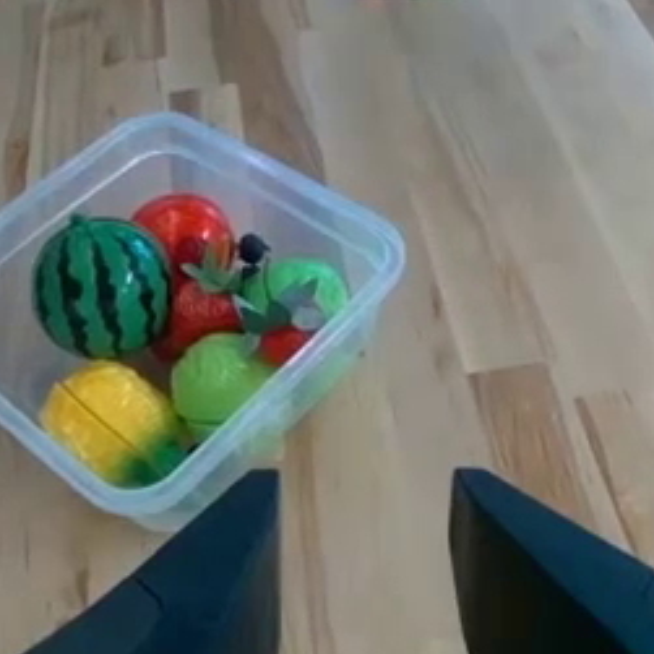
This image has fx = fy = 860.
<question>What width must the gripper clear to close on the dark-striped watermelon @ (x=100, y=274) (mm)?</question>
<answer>57</answer>
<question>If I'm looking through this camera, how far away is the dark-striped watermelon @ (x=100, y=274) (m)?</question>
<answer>0.369</answer>
